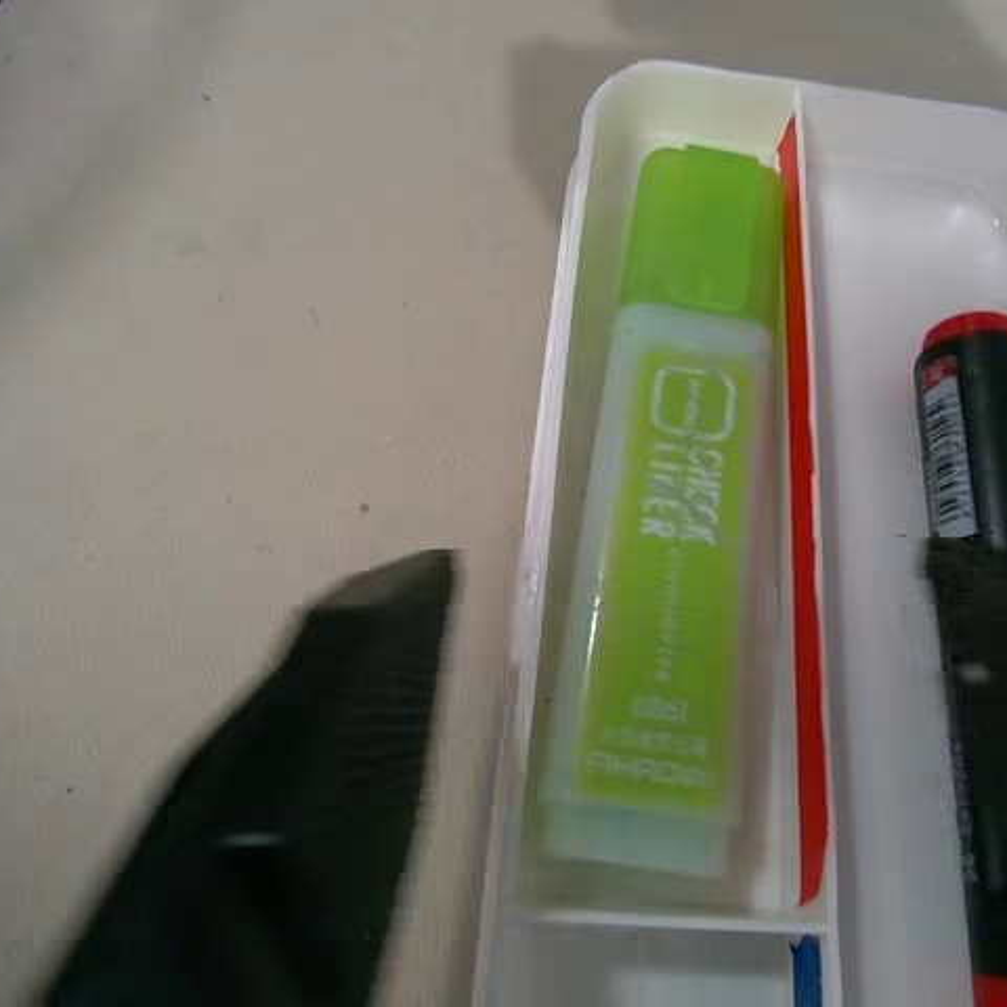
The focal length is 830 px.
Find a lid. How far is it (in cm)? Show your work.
Location: (705, 240)
Endpoints: (634, 220), (779, 245)
Span in pixels = √((779 − 634)² + (245 − 220)²) = 147 px
Real span ≈ 2.4 cm
Distance from the camera = focal length × real span / span in pixels = 830 × 2.4 / 147 = 13.6 cm
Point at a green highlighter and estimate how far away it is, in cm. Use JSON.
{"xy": [640, 791], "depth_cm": 10.1}
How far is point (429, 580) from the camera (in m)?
0.097
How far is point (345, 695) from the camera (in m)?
0.068
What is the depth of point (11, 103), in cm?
15.5
